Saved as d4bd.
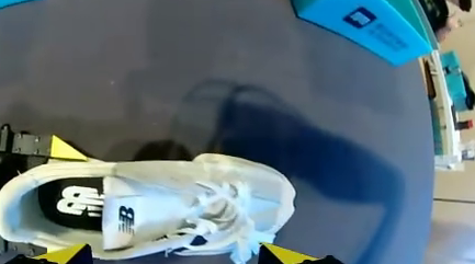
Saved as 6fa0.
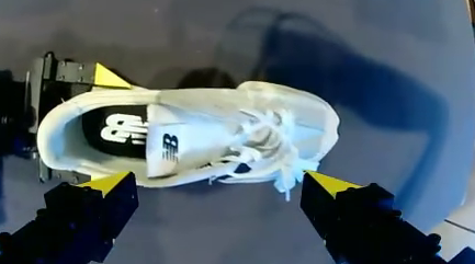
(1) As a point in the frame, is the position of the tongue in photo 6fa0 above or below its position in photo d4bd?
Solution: above
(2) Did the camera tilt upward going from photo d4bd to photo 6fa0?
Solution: no
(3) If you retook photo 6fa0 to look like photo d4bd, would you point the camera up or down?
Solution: up
